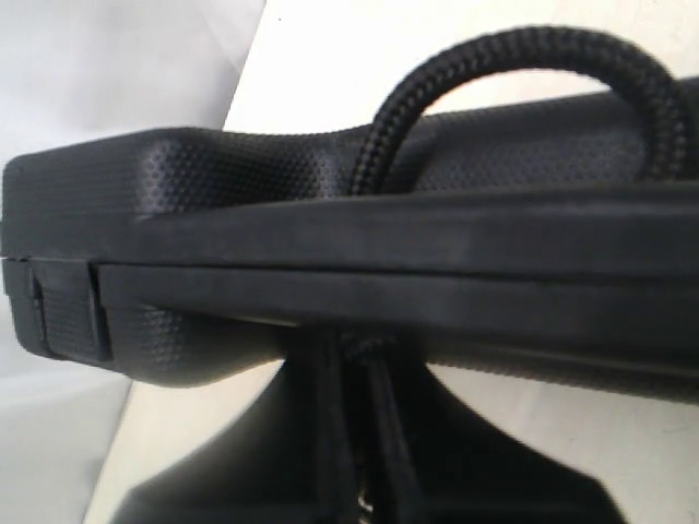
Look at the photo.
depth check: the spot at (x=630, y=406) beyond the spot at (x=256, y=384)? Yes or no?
no

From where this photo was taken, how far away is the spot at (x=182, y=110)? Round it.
0.42 metres

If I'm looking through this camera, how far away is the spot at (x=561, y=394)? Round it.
0.26 metres

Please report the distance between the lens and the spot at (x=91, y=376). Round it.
0.43 metres

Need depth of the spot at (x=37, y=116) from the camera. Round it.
0.35 metres

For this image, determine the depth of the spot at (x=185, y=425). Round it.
0.41 metres

